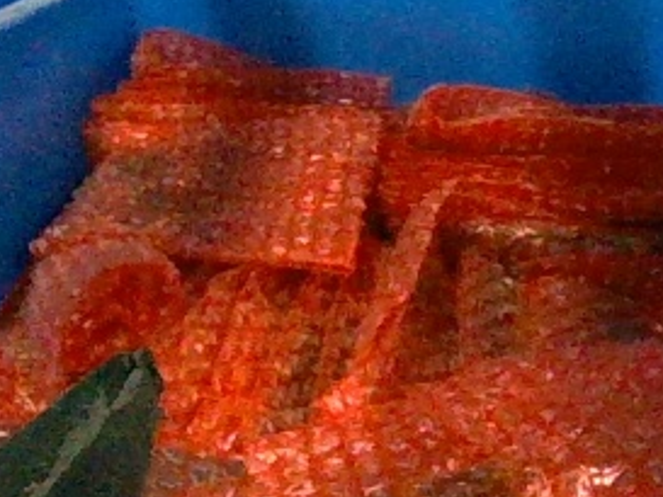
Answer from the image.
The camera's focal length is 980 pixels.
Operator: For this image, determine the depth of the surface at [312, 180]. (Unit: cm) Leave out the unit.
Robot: 42.3
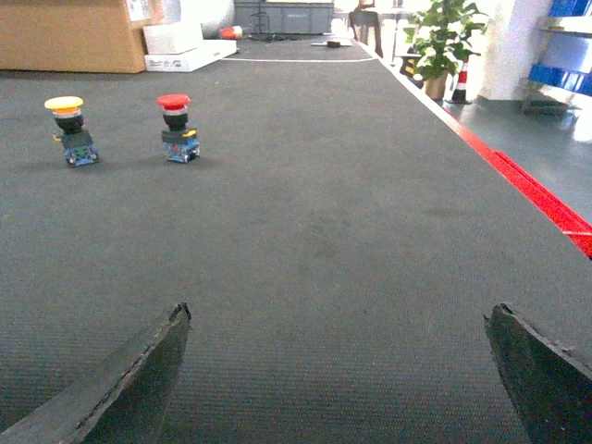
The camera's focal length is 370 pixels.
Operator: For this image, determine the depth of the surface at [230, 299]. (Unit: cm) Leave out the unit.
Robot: 27.0
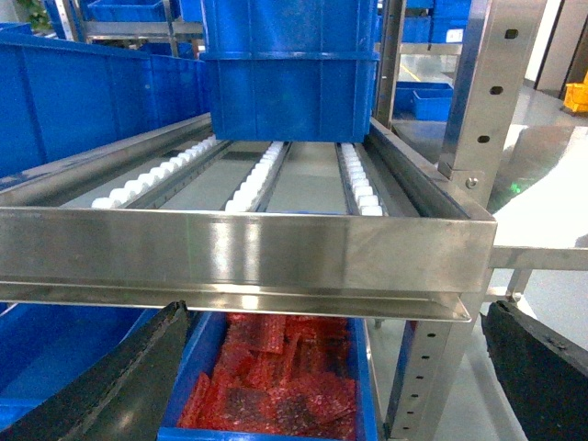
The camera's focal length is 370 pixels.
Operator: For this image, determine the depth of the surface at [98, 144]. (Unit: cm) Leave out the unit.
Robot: 60.4
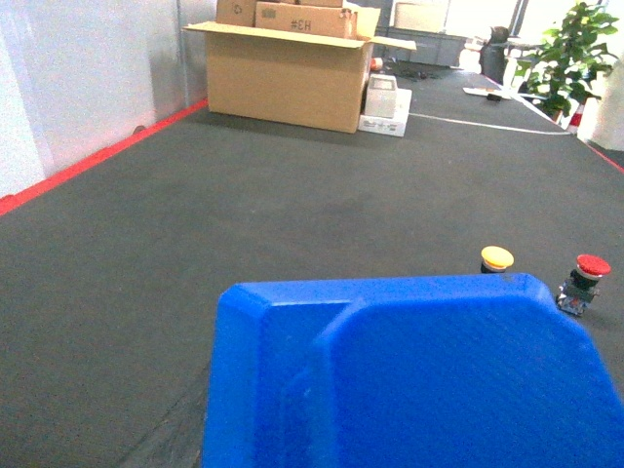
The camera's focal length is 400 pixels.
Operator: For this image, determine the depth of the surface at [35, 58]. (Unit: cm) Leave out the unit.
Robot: 69.6
